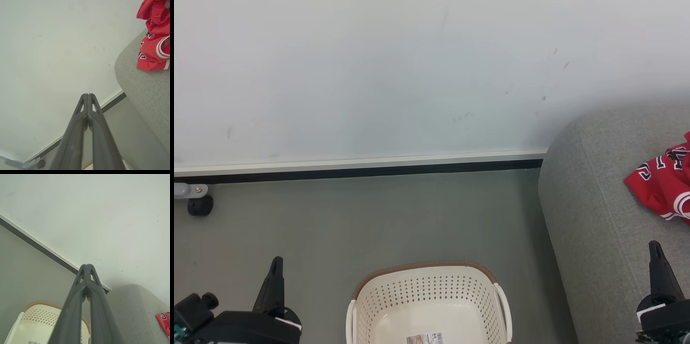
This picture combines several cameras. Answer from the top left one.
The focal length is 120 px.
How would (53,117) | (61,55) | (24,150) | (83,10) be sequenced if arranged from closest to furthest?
(83,10) < (61,55) < (53,117) < (24,150)

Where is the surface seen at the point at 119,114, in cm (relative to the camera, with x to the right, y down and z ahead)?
(21.4, 18.7, 71.0)

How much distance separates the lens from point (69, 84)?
681 millimetres

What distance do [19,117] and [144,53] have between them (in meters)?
0.832

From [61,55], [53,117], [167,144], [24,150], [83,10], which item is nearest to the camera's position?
[167,144]

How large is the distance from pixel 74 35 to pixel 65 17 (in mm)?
77

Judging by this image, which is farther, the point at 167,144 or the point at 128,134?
the point at 128,134

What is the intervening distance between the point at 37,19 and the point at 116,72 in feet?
1.322

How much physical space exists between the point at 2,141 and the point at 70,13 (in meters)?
1.012

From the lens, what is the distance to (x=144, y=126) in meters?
0.543

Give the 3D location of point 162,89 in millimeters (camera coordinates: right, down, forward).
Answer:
(157, 8, 224)

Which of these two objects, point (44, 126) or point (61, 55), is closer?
point (61, 55)

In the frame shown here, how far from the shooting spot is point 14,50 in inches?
22.61

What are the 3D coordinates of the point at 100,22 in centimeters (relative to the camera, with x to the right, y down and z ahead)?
(6.9, -28.0, 53.6)

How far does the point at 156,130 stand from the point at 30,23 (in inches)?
23.94

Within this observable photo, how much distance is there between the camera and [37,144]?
92.9 centimetres

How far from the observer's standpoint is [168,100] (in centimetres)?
20.4

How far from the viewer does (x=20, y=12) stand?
19.83 inches

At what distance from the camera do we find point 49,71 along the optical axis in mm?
635

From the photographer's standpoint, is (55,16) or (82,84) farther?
(82,84)

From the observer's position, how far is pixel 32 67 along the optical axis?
24.42 inches

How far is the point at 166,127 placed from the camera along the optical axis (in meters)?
0.199

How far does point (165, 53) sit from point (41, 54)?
539mm
